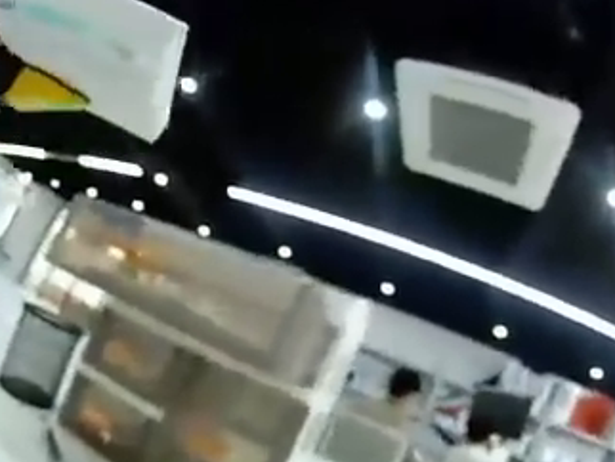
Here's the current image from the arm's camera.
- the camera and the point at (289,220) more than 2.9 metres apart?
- Yes
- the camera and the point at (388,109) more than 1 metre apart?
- Yes
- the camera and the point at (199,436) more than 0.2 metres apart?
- Yes
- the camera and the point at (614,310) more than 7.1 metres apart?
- No
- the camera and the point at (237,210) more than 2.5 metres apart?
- Yes
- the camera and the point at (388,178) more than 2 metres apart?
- Yes
